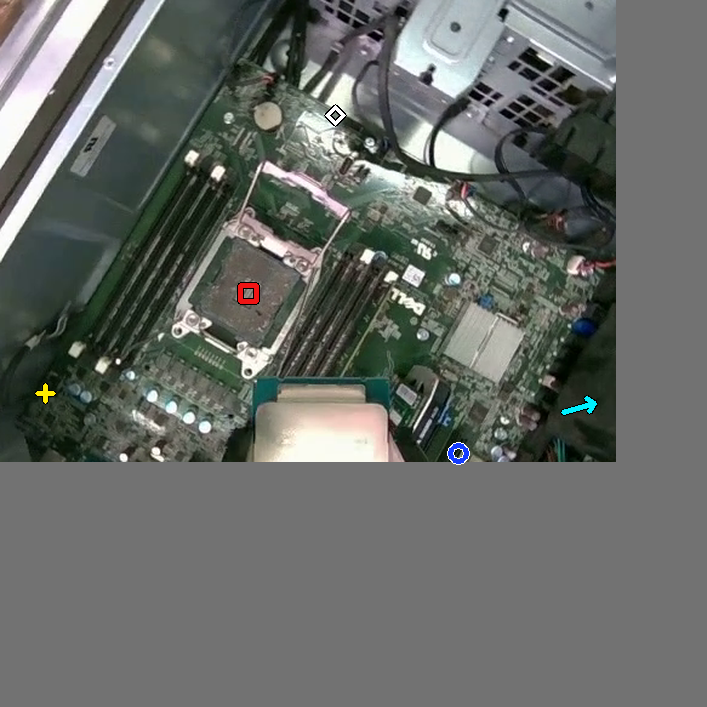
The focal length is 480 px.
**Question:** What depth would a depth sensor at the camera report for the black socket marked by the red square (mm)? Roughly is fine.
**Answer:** roughly 329 millimeters

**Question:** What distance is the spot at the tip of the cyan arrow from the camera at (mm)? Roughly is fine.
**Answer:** roughly 282 millimeters

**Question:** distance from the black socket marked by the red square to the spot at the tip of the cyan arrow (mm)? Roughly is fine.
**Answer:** roughly 224 millimeters

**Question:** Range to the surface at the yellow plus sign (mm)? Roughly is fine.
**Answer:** roughly 315 millimeters

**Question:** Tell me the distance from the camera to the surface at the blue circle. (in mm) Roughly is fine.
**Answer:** roughly 322 millimeters

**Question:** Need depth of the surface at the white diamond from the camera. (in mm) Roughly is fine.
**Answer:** roughly 350 millimeters

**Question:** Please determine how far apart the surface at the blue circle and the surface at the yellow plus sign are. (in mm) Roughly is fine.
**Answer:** roughly 285 millimeters

